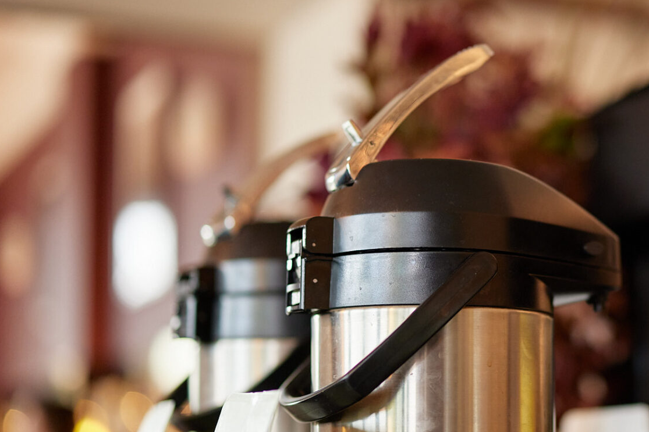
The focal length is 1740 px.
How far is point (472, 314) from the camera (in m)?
1.098
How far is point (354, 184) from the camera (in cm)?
113.5
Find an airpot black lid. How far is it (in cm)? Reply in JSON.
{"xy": [453, 227], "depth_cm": 109.7}
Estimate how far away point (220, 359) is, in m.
1.324
